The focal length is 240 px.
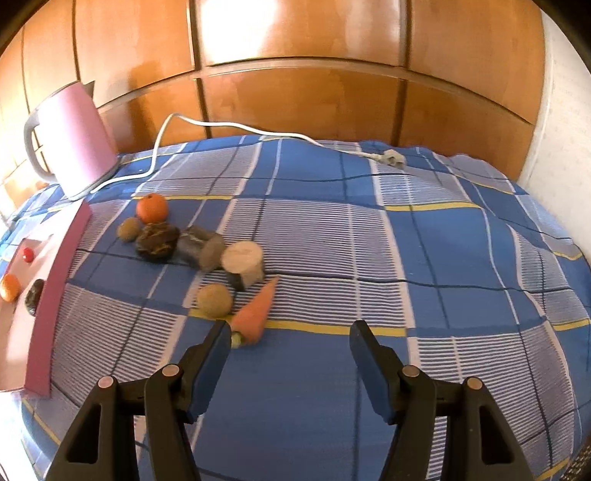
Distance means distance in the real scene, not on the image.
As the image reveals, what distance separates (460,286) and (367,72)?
1.290 ft

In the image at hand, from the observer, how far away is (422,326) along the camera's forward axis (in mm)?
153

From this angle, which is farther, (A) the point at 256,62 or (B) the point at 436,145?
(B) the point at 436,145

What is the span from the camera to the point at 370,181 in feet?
0.923

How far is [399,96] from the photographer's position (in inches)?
14.28

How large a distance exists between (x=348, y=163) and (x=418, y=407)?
0.296 m

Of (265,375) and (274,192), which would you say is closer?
(265,375)

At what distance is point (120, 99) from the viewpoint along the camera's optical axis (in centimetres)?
37.9

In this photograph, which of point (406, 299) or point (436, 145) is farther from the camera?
point (436, 145)

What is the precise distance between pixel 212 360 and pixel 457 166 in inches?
20.36

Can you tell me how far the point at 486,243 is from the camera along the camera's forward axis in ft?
0.684

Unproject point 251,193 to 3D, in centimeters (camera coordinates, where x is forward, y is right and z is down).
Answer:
(28.4, -5.4, -5.9)

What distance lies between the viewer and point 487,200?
0.982ft

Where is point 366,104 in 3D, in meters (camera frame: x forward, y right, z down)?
(0.387, 0.137, -0.265)

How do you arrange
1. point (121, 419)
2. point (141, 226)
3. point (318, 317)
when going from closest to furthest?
point (121, 419) → point (318, 317) → point (141, 226)

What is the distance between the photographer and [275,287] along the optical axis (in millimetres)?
178

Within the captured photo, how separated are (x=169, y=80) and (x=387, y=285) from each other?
550 millimetres

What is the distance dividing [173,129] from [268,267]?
0.448m

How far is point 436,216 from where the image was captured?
0.241m

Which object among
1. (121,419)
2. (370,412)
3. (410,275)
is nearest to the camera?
(121,419)

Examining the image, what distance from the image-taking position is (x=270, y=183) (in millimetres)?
301

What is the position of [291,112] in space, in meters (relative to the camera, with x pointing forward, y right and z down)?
(0.415, -0.007, -0.251)

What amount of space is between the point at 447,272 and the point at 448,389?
17.1 centimetres
